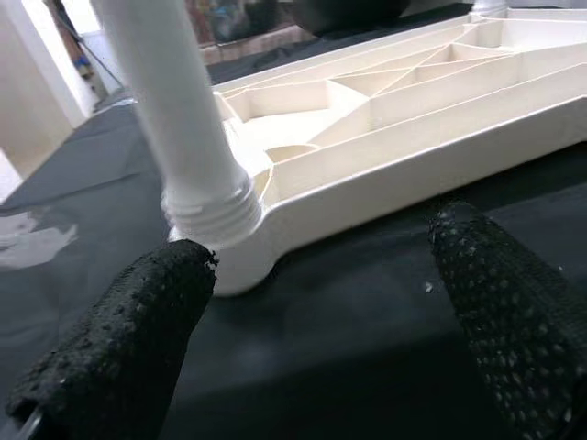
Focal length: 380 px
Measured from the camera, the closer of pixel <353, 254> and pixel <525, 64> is pixel <353, 254>.
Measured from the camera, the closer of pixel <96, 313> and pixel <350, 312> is pixel <96, 313>.
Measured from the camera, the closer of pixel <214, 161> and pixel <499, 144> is pixel <214, 161>.
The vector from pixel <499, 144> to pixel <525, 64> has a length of 4.9 in.
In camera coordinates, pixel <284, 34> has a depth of 44.8 in.
